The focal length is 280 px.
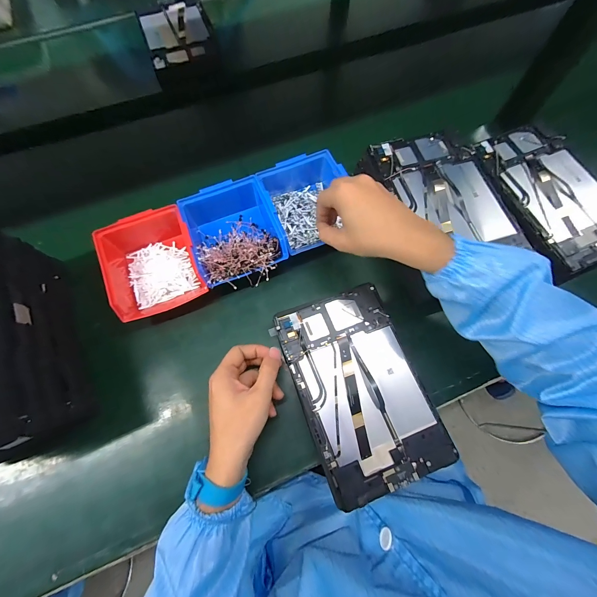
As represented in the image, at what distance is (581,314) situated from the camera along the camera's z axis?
0.267 m

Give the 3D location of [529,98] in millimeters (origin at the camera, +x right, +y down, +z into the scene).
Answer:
(371, -322, 446)

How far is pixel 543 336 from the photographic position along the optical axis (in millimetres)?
258

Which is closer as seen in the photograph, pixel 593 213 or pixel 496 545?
pixel 496 545

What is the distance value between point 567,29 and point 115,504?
84.1cm

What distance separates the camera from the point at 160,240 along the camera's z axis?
17.48 inches

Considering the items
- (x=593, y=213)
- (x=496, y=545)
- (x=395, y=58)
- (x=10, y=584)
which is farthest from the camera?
(x=395, y=58)

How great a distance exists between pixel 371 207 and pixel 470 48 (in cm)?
65.5

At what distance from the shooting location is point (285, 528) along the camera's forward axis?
430mm

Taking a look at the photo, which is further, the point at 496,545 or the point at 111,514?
the point at 111,514

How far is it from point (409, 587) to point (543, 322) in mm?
270

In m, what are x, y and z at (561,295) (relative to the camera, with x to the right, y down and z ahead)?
(0.265, -0.003, 0.279)

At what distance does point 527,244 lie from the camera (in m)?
0.367

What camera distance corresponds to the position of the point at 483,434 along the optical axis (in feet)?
3.304

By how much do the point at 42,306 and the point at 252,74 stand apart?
39.60 inches

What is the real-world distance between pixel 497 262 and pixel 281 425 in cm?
30.7

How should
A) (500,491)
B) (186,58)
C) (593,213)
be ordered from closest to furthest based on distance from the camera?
(593,213)
(186,58)
(500,491)

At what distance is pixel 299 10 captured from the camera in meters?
0.832

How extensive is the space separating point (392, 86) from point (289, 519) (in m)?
1.070

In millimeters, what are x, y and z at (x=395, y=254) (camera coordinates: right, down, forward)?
(102, -46, 291)

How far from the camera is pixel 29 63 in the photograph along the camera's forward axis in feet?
2.313

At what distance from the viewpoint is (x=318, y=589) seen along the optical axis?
0.294 m

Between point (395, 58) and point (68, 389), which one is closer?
point (68, 389)
